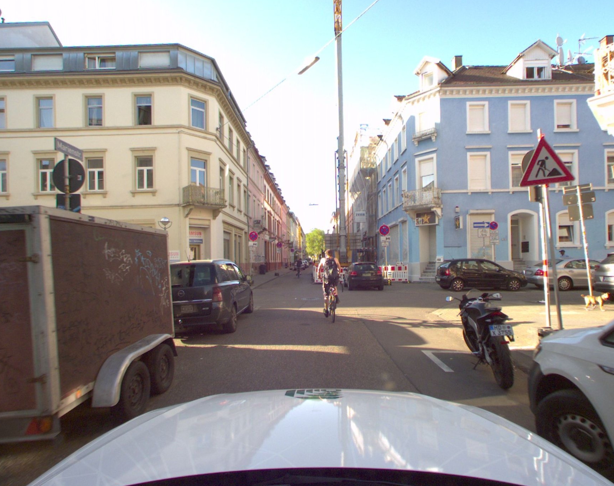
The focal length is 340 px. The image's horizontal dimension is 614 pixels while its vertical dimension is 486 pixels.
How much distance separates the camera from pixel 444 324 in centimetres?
805

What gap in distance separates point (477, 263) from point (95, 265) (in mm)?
15506

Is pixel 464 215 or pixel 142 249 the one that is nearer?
pixel 142 249

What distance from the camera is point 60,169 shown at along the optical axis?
6.02 metres

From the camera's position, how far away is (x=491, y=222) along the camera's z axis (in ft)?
55.8

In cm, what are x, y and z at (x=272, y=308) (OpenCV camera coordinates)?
(-108, 206, 1085)

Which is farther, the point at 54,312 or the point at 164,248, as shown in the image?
the point at 164,248

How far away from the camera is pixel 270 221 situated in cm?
4643

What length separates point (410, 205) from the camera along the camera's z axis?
65.8ft

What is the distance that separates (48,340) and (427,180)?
21.0 m

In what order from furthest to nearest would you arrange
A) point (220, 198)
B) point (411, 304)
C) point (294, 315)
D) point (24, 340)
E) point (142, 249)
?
point (220, 198), point (411, 304), point (294, 315), point (142, 249), point (24, 340)

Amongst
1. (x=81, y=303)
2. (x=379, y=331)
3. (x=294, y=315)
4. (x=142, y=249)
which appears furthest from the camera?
(x=294, y=315)

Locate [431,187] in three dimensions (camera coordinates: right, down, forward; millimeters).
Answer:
(6836, -2969, 18875)

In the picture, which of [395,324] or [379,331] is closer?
[379,331]

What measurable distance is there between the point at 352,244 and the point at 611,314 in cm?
2839

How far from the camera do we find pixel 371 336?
6.76 metres

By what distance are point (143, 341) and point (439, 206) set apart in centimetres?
1800

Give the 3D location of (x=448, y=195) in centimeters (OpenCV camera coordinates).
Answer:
(802, -260, 1943)

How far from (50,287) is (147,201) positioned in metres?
18.8

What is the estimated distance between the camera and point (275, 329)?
7545mm

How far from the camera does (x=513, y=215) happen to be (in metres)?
20.5

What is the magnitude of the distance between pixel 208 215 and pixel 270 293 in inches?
288

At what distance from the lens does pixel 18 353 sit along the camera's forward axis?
2.57 m
